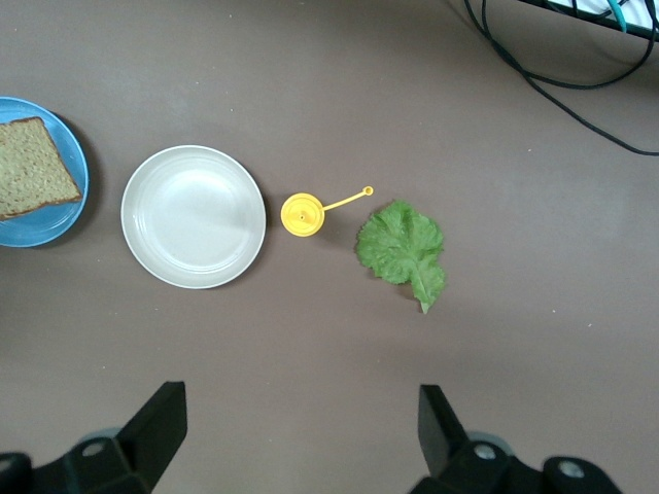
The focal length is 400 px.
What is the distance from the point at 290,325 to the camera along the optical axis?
1.980 feet

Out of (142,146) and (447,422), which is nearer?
(447,422)

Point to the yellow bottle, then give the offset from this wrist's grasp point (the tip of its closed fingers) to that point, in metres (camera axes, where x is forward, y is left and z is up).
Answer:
(304, 213), offset (0.263, 0.019, 0.097)

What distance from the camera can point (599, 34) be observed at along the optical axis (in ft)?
1.83

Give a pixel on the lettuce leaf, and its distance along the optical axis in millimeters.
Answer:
(404, 248), 579 millimeters

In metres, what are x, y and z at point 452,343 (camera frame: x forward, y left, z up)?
(0.618, -0.187, -0.147)

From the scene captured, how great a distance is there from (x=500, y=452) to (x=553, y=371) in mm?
627

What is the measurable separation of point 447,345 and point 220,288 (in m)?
0.36

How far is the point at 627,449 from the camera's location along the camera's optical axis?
656mm

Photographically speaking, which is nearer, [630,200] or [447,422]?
[447,422]

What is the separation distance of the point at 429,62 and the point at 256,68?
0.24 meters

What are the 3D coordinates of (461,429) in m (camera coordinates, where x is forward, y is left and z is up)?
(0.118, -0.039, -0.054)

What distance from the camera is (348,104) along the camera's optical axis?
56.0 cm

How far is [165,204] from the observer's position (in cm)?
56.2

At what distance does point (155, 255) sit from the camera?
56.6cm

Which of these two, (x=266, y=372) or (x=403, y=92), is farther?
(x=266, y=372)

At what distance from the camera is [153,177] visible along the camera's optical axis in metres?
0.55

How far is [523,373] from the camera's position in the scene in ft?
2.06

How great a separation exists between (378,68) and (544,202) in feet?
1.03
